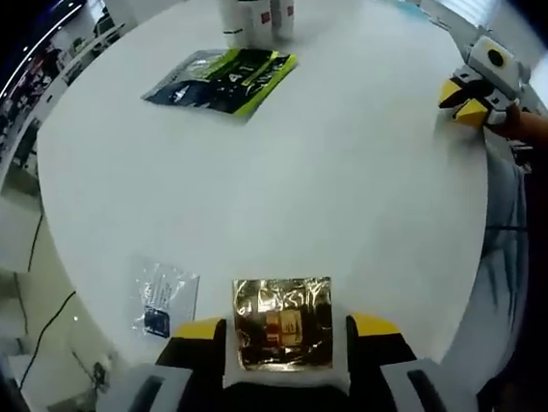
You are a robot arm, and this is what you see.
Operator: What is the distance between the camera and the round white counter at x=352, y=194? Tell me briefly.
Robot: The round white counter at x=352, y=194 sits about 13.4 centimeters away.
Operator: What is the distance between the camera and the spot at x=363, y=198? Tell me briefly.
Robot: I'd say 13.3 centimeters.
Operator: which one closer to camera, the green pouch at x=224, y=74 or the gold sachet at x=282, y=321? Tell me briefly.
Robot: The gold sachet is nearer the lens.
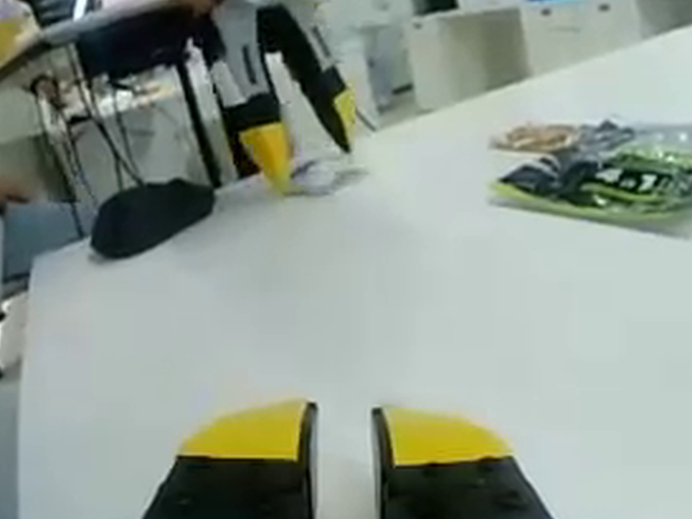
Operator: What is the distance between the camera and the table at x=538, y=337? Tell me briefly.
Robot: The table at x=538, y=337 sits about 17.2 centimeters away.
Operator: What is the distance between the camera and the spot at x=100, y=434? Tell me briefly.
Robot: I'd say 17.2 centimeters.
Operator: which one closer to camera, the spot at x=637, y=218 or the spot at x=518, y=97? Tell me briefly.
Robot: The spot at x=637, y=218 is nearer the lens.
